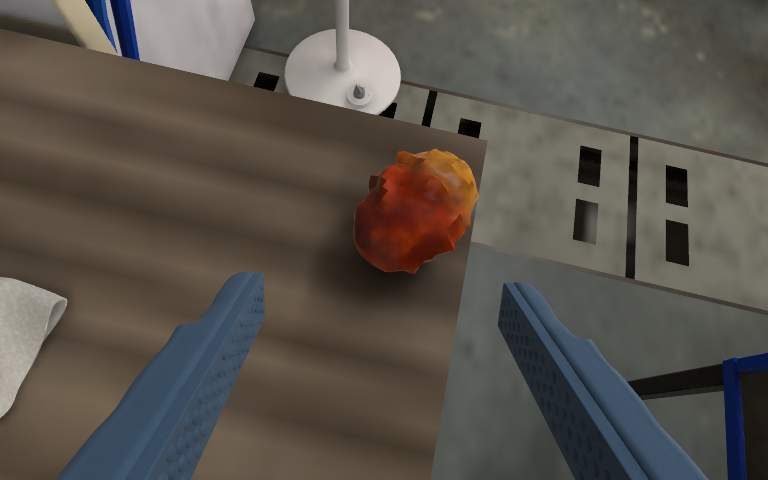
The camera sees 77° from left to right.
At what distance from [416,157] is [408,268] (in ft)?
0.222

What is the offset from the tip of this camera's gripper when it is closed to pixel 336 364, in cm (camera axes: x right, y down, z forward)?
(-2.9, 5.5, 12.7)

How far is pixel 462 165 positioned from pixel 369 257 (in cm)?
8.0

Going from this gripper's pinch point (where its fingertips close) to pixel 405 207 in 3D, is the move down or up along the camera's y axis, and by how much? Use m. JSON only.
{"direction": "up", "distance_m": 0.039}

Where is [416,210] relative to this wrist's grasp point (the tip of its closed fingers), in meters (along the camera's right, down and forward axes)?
(0.019, -0.037, 0.107)

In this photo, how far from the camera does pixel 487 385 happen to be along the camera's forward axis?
108.2cm

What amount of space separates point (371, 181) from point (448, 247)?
63mm

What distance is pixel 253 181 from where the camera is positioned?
1.102 ft

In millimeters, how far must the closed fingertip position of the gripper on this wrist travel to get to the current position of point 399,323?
143

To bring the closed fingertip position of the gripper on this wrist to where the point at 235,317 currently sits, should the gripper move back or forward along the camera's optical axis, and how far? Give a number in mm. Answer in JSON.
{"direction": "back", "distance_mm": 35}

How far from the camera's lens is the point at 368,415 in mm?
284

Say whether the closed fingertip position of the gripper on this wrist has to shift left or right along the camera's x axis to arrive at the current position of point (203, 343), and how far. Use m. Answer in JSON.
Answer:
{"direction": "left", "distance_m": 0.044}

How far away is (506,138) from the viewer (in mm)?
1331

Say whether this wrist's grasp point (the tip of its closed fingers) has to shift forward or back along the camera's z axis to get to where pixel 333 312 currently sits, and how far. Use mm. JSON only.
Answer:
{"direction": "forward", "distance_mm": 139}

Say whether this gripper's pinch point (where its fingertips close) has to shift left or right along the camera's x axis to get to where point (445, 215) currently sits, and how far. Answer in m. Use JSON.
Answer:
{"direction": "right", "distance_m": 0.036}

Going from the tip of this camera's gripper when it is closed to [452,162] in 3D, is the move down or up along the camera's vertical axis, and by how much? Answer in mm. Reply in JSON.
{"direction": "up", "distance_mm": 67}

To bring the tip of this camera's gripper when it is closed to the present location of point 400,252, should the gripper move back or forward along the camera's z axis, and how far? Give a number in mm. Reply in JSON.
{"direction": "forward", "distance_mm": 105}

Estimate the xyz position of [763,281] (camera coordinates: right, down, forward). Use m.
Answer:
(0.960, 0.105, 1.222)

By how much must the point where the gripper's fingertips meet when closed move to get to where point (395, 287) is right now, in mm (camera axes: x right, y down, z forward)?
(8, 10, 147)

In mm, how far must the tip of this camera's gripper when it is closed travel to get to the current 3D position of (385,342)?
141
